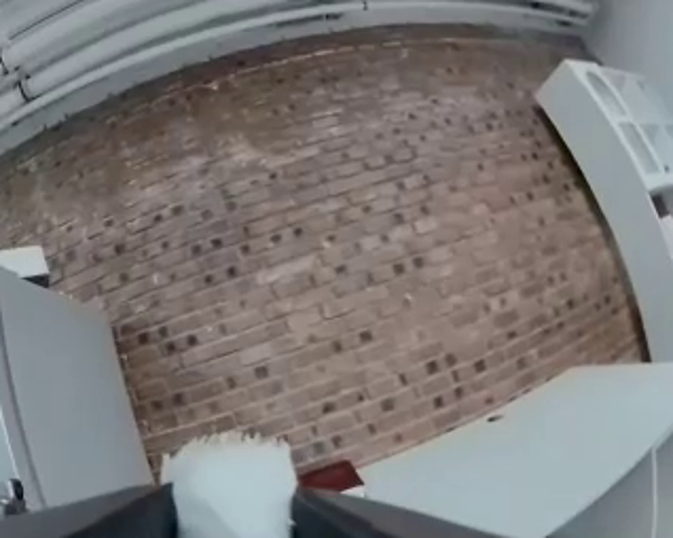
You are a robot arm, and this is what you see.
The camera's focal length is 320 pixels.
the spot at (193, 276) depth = 1.010 metres
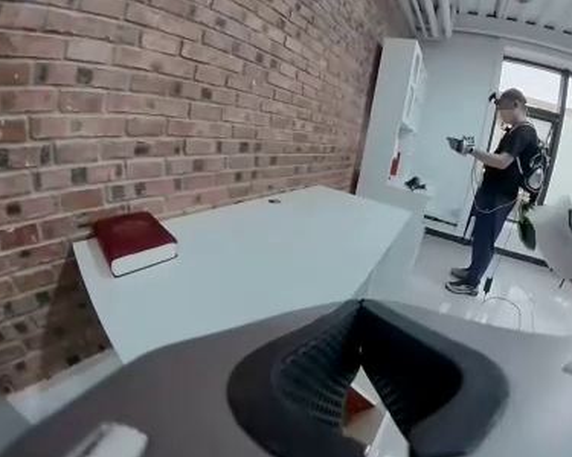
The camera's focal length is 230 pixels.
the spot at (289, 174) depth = 1.177 metres
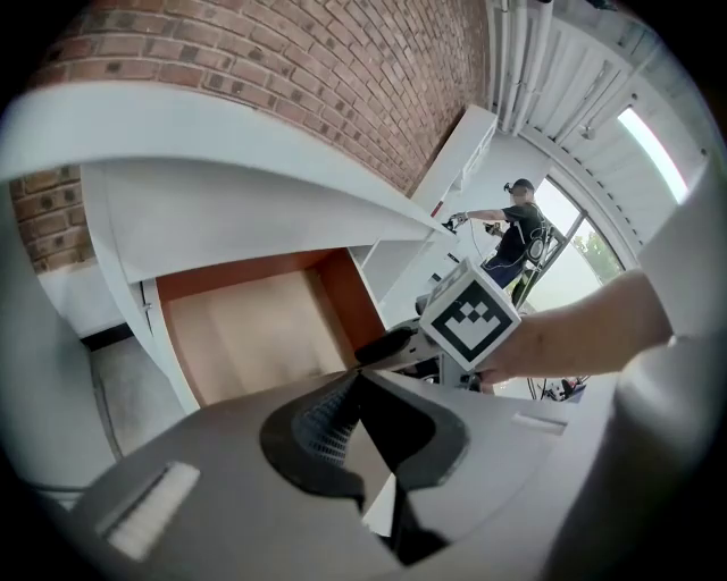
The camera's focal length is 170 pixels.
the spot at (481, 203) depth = 2.126 metres
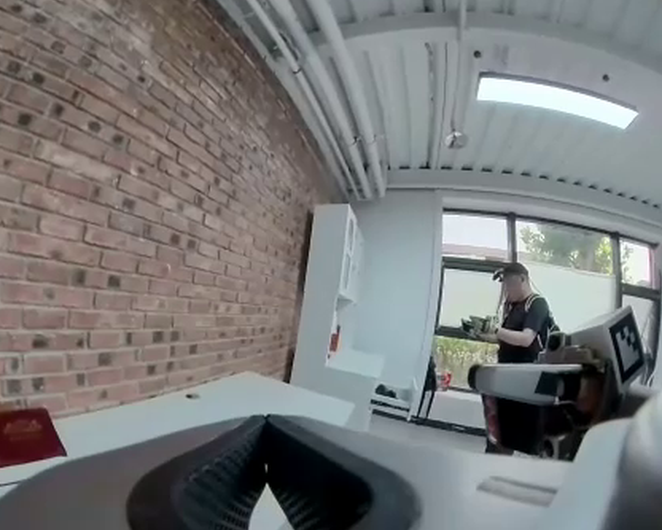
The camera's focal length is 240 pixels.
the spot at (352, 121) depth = 2.045 metres
